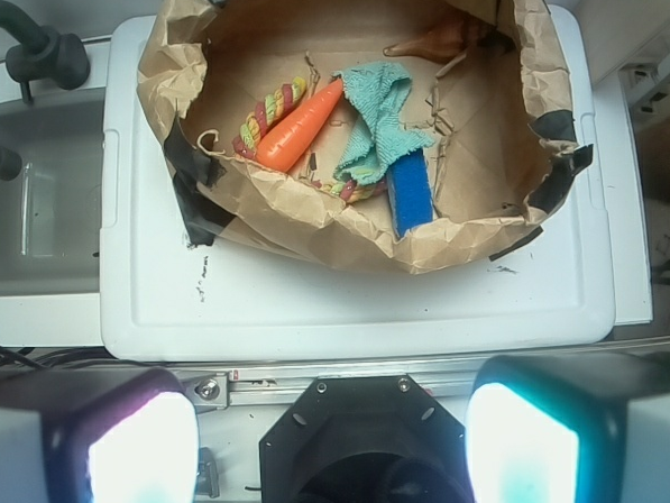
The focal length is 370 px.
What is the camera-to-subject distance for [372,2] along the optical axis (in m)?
0.288

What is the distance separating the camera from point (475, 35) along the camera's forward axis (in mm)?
284

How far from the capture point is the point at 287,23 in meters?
0.293

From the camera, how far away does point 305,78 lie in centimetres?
30.2

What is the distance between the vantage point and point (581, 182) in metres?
0.307

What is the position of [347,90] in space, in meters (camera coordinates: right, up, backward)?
(0.010, 0.123, -0.283)

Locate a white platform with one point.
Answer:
[315, 307]

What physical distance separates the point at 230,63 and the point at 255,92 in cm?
3.3

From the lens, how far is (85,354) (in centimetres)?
29.6

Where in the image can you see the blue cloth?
(376, 120)

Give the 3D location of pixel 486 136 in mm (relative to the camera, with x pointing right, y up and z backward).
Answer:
(120, 91, -295)

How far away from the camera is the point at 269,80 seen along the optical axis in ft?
0.988

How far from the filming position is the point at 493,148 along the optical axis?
11.58 inches
